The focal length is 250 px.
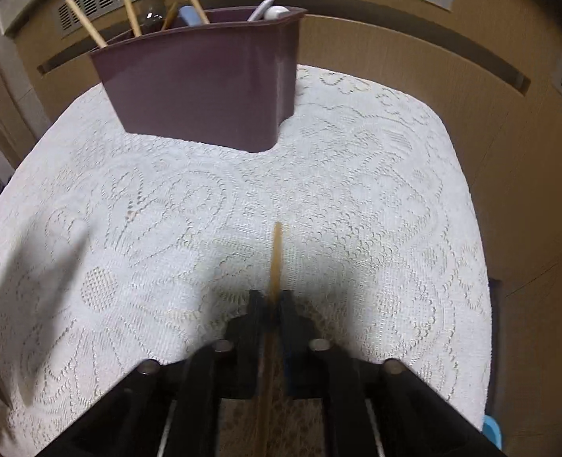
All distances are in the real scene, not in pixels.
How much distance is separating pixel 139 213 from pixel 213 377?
0.131m

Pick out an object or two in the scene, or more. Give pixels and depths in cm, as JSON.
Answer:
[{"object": "wooden chopstick", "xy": [277, 250], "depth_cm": 13.9}]

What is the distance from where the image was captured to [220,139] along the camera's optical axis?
18.1 cm

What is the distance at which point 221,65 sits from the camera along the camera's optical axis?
12.3 centimetres

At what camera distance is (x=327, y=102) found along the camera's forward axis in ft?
0.722

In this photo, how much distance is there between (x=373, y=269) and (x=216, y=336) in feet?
0.306

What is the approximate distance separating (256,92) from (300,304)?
0.129m

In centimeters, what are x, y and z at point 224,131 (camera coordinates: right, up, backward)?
(-4.2, 7.3, -17.2)

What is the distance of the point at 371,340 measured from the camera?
11.1 cm

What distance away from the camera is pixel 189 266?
0.132m

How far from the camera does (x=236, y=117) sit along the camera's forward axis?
0.517ft

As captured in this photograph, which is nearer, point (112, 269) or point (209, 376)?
point (209, 376)

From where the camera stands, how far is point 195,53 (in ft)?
0.384

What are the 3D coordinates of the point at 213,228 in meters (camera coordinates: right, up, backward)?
(-0.041, 0.000, -0.145)

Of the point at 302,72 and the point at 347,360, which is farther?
the point at 302,72

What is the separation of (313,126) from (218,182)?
0.324ft

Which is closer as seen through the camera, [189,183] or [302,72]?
[189,183]

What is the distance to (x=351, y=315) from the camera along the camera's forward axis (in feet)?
0.391
